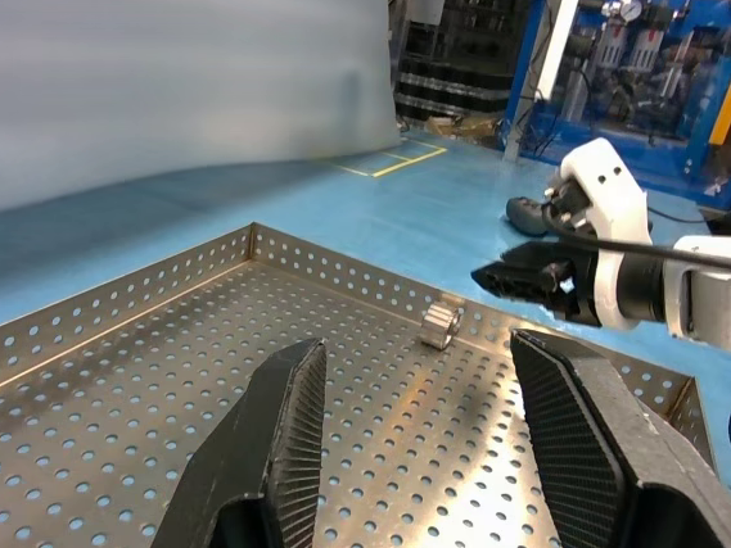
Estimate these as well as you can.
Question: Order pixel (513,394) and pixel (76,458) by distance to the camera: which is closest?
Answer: Pixel (76,458).

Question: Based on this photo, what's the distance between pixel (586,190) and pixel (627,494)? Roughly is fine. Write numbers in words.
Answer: Twenty-eight centimetres.

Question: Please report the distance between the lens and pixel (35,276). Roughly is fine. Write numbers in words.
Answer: Forty-four centimetres.

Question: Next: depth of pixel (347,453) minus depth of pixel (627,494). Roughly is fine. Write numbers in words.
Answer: Twenty-four centimetres.

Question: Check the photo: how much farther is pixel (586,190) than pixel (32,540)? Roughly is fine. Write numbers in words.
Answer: Eight centimetres.

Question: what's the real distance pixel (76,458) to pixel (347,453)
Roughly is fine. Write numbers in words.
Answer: Fifteen centimetres.

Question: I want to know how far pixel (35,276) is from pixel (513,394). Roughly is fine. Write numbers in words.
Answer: Forty-one centimetres.

